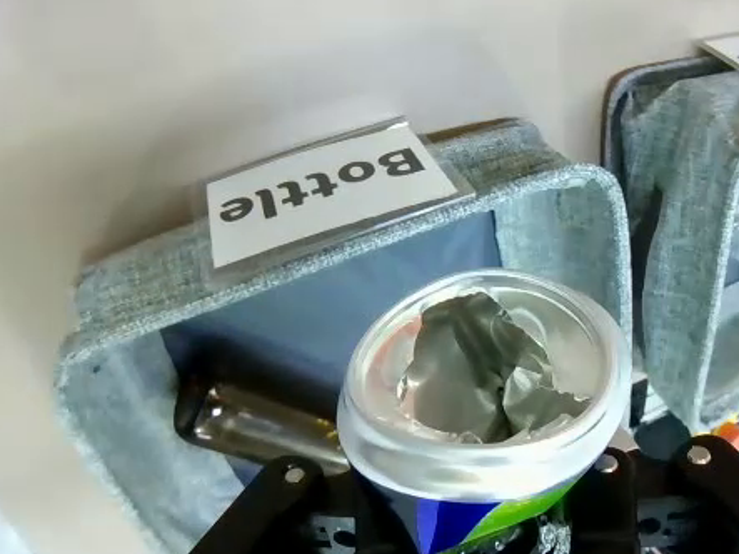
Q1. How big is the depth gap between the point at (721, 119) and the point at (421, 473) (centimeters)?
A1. Estimated 17.3 cm.

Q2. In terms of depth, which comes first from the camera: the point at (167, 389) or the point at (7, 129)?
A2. The point at (7, 129), I think.

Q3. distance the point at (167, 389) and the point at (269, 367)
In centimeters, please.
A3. Looks like 6.0 cm.

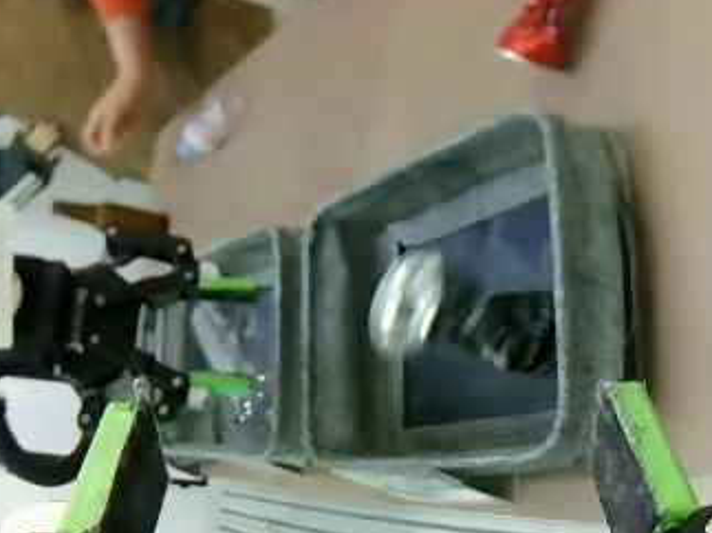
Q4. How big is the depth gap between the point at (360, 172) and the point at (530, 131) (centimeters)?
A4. Estimated 29.0 cm.

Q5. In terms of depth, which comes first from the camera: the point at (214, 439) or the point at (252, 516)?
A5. The point at (214, 439), I think.

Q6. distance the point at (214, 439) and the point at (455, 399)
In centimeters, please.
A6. Looks like 39.5 cm.

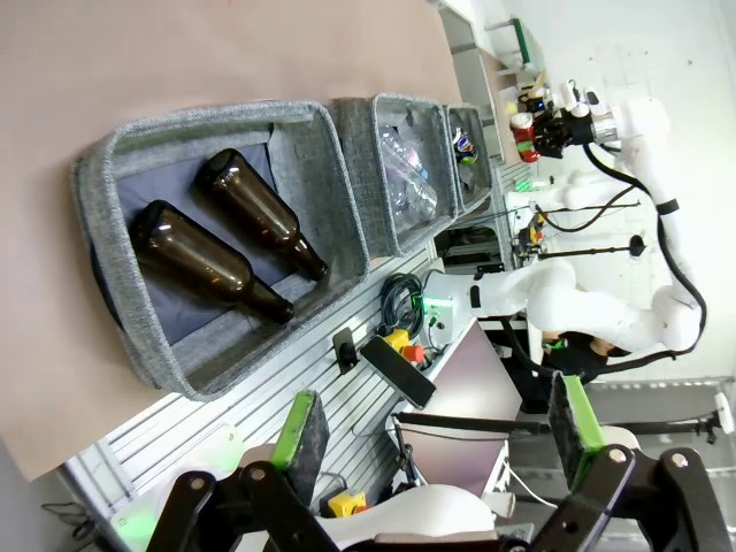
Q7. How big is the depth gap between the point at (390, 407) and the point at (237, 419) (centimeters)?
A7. Estimated 36.7 cm.

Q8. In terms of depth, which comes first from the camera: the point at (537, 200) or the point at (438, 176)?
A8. The point at (438, 176), I think.

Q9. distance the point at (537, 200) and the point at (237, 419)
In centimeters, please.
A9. Looks like 213.9 cm.

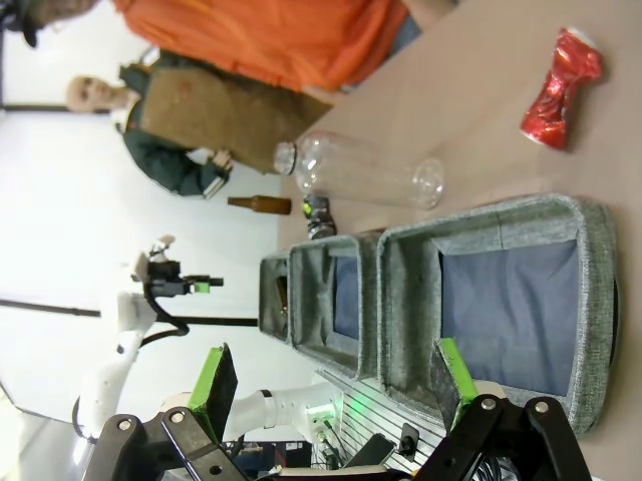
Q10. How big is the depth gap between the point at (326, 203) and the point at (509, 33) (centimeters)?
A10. Estimated 49.6 cm.

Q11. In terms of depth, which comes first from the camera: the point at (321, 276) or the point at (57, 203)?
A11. The point at (321, 276), I think.

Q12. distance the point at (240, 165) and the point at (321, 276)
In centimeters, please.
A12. Looks like 91.5 cm.

